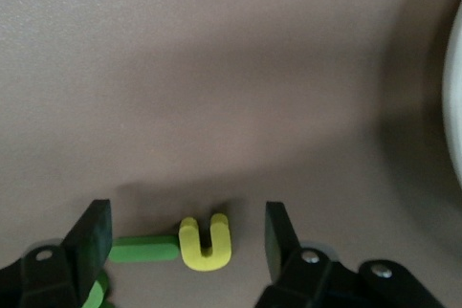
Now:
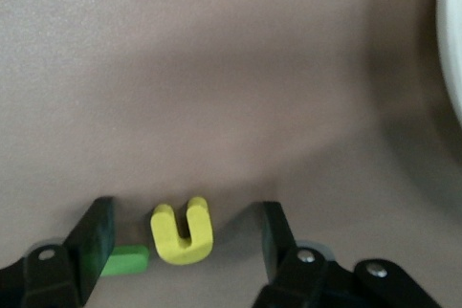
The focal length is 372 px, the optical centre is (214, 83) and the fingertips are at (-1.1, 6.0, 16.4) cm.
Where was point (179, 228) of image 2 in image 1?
[202, 238]
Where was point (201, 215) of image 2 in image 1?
[222, 231]
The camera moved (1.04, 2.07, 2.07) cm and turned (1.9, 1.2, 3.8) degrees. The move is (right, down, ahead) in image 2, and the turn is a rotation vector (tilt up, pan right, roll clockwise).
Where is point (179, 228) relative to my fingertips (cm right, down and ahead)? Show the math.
Match in image 1: (202, 238)
Lens distortion: small
Without the rotation = (202, 238) rotated by (-1.9, -1.2, -3.8) degrees = (205, 254)
Shift in x = 205 - 179 = 26 px
Pixels from centre = 205 - 214 = -9 px
Depth = (focal length · move right - pixels from centre · move ahead) / shift = (372 · 1.04 - (-9) · 2.07) / 26 = (386.88 - (-18.63)) / 26 = 405.51 / 26 = 15.6 cm
Right of the camera = (x - centre x) · depth / focal length = (179 - 214) · 15.6 / 372 = -1.5 cm
Down from the camera = (y - centre y) · depth / focal length = (228 - 83) · 15.6 / 372 = 6.1 cm
Offset = (right, down, depth) - fingertips = (-1.5, 6.1, 15.6) - (-1.1, 6.0, 16.4) = (-0.4, 0.1, -0.8) cm
Between the fingers? yes
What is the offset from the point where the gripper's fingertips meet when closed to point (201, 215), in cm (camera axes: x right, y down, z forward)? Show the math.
Match in image 1: (222, 231)
Lens distortion: small
Without the rotation = (222, 231) rotated by (-1.9, -1.2, -3.8) degrees = (225, 245)
Shift in y = 245 - 215 = 30 px
Pixels from centre = 245 - 83 = 162 px
Depth = (focal length · move down - pixels from centre · move ahead) / shift = (372 · 2.07 - 162 · 2.07) / 30 = (770.04 - 335.34) / 30 = 434.7 / 30 = 14.5 cm
Right of the camera = (x - centre x) · depth / focal length = (201 - 214) · 14.5 / 372 = -0.5 cm
Down from the camera = (y - centre y) · depth / focal length = (215 - 83) · 14.5 / 372 = 5.1 cm
Offset = (right, down, depth) - fingertips = (-0.5, 5.1, 14.5) - (-1.1, 6.0, 16.4) = (0.6, -0.9, -1.9) cm
Between the fingers? maybe
